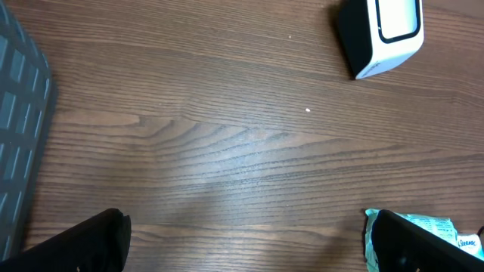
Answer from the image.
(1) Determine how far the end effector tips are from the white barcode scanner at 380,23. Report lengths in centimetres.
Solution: 32.2 centimetres
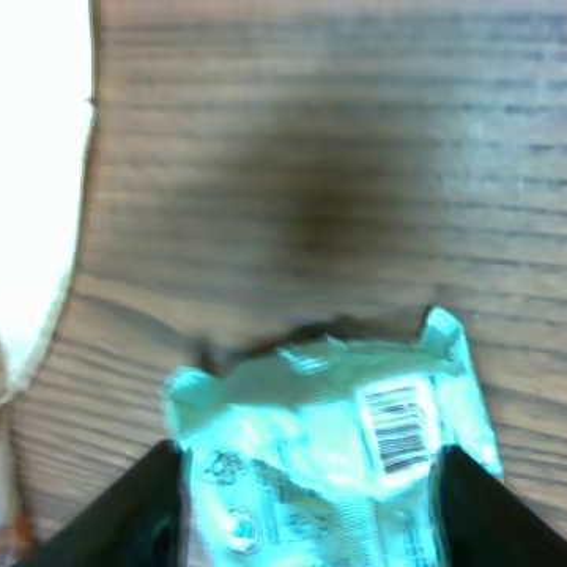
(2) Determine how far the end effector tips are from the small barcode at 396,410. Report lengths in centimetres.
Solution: 2.1 centimetres
